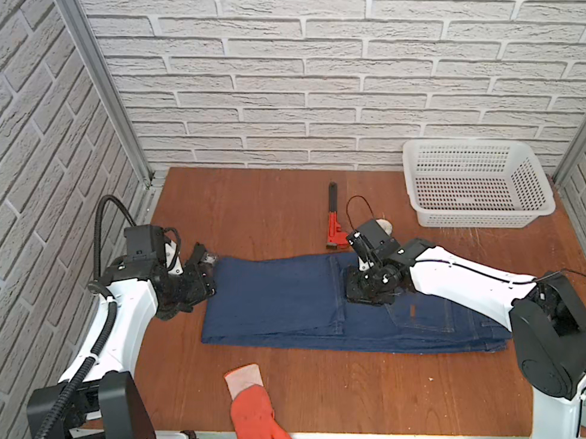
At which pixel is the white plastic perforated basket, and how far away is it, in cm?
(497, 183), 124.1 cm
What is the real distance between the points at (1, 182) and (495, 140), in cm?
111.4
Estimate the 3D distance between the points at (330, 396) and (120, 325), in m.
0.48
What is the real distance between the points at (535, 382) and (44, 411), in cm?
54.6
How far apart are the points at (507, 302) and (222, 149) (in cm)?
91.1
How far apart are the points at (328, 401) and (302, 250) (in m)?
0.37
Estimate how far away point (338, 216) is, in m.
1.16
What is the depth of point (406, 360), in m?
0.91
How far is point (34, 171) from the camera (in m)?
0.80
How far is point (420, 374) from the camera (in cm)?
88.5
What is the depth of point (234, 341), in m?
0.92
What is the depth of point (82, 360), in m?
0.46
